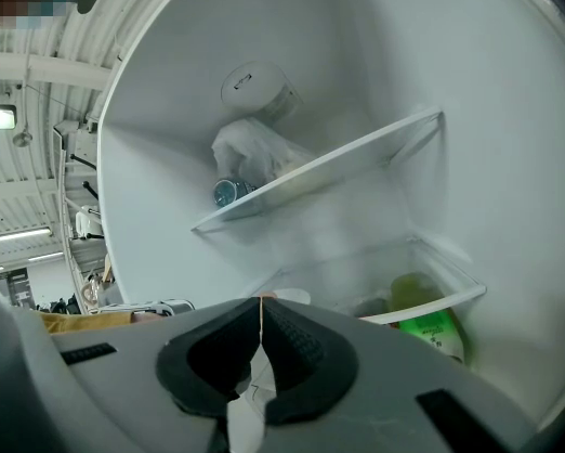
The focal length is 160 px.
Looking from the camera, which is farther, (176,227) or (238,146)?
(238,146)

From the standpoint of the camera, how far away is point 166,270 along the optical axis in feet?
0.731

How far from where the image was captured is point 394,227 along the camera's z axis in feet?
1.316

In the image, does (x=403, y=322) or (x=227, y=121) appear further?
(x=227, y=121)

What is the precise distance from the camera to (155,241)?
220mm

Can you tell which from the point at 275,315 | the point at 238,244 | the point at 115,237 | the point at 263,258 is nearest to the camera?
the point at 275,315

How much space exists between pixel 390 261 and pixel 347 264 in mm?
117

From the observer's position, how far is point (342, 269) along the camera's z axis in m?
0.469

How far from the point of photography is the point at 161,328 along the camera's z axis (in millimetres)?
57

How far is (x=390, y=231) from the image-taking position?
16.02 inches

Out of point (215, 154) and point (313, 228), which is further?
point (313, 228)

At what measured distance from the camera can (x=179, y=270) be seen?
24.4 centimetres

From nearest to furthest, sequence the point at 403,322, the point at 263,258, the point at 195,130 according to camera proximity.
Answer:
the point at 403,322 → the point at 195,130 → the point at 263,258

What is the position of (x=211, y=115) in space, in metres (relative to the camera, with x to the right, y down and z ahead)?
(-0.140, -0.229, 0.277)

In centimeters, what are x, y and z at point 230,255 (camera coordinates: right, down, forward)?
(-12.0, 6.7, 36.2)

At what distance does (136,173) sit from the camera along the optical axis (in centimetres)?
21.2

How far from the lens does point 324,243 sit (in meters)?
0.483

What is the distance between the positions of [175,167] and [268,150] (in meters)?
0.204

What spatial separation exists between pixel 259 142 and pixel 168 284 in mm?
316

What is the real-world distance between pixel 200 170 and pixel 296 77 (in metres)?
0.294

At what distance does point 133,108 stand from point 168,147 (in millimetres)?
113

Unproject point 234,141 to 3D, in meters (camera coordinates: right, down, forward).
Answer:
(-0.093, -0.171, 0.295)

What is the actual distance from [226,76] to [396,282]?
0.542 meters
